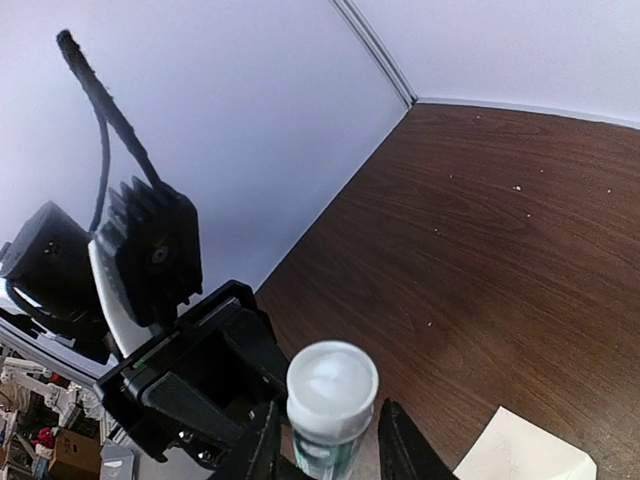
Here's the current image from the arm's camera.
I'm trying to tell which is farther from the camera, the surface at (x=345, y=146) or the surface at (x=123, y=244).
The surface at (x=345, y=146), by depth.
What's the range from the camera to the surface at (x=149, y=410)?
It's about 11.9cm away.
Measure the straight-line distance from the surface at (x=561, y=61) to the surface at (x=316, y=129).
50.9cm
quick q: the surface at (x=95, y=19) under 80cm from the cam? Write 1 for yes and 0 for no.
1
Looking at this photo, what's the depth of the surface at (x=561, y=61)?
39.5cm from the camera.
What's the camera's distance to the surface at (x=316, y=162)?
The surface at (x=316, y=162) sits about 74.2cm away.
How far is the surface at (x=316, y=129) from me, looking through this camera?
It's roughly 71.6cm from the lens.
